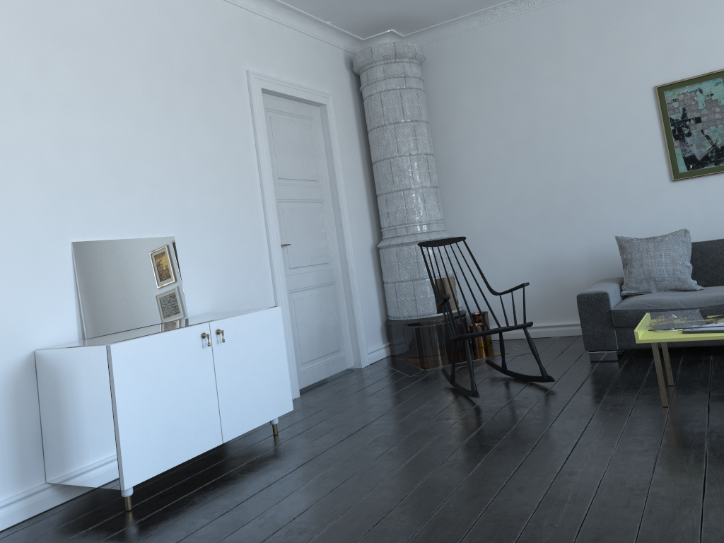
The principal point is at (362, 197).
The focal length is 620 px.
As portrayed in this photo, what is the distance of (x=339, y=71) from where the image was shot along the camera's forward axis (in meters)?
5.97

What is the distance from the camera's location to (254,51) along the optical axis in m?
4.86

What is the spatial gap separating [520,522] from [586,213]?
12.6ft

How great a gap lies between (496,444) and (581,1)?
4132 millimetres

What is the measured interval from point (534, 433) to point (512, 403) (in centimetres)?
61

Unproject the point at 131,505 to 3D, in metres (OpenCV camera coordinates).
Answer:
(-1.01, 1.36, 2.74)

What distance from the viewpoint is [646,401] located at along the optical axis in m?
3.28

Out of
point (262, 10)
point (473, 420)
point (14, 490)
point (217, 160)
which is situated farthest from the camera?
point (262, 10)

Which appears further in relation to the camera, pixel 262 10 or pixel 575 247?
pixel 575 247

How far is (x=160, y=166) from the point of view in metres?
3.84

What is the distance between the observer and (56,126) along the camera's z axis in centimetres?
327

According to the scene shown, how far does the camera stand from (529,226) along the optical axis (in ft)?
18.9

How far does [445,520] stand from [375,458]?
2.67 feet

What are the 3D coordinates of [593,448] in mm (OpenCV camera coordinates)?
(1002, 1088, 2695)

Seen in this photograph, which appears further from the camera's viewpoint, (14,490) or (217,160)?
(217,160)

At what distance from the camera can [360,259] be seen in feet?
18.8

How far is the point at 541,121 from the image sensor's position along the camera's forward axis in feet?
18.8

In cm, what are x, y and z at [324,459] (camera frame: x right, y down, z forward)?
(-19, 129, 306)

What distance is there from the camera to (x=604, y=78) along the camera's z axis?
545 centimetres

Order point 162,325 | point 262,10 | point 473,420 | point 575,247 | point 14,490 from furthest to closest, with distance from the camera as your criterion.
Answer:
1. point 162,325
2. point 575,247
3. point 262,10
4. point 473,420
5. point 14,490

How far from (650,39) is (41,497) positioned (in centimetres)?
534

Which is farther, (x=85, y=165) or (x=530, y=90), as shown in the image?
(x=530, y=90)

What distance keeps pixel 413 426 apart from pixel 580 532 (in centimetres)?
151
